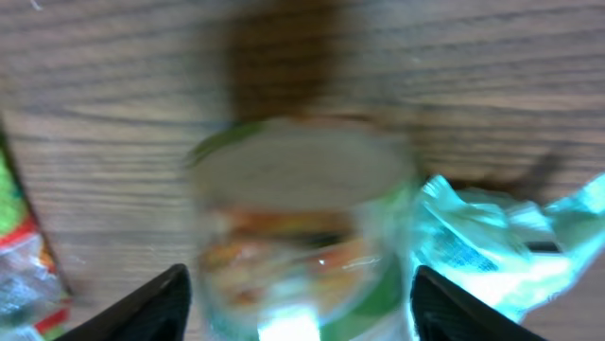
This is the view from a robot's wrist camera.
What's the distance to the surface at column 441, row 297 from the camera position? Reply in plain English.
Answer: Roughly 0.075 meters.
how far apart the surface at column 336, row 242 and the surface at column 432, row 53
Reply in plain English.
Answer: Just about 0.077 meters.
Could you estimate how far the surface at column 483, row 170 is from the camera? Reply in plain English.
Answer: That's 0.139 meters.
